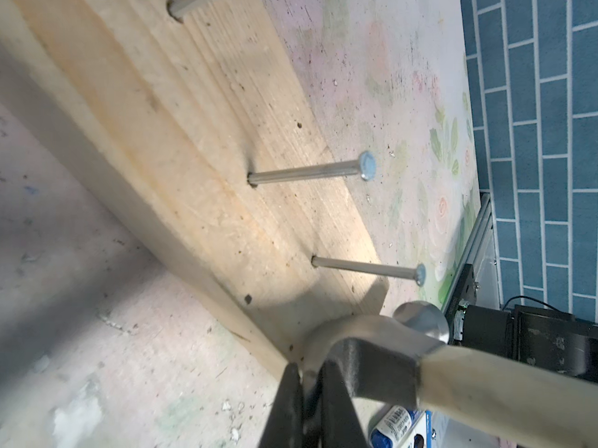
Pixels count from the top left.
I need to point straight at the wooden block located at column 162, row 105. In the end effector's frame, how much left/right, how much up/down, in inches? It's 1.6 inches to the left and 2.7 inches up in the gripper's frame.
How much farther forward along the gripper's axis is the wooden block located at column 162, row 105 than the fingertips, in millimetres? 24 millimetres along the approach axis.
